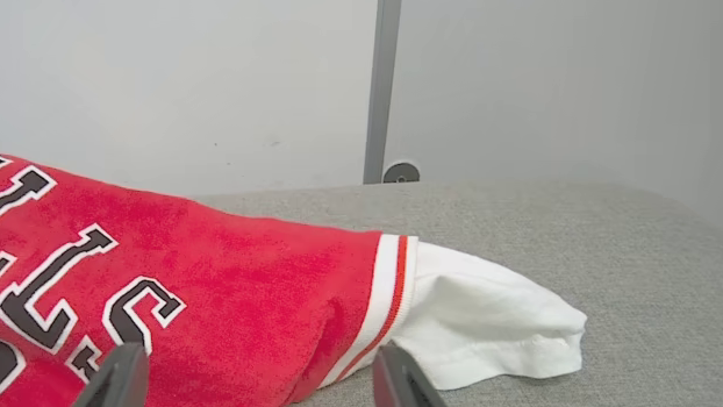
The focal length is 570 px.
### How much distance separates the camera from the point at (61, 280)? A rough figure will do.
around 19 cm

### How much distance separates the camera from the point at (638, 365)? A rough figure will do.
around 29 cm

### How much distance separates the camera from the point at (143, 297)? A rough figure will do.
around 20 cm

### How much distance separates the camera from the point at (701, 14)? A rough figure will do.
around 67 cm

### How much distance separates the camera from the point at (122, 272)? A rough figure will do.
around 21 cm

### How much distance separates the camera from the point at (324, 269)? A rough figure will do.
around 23 cm

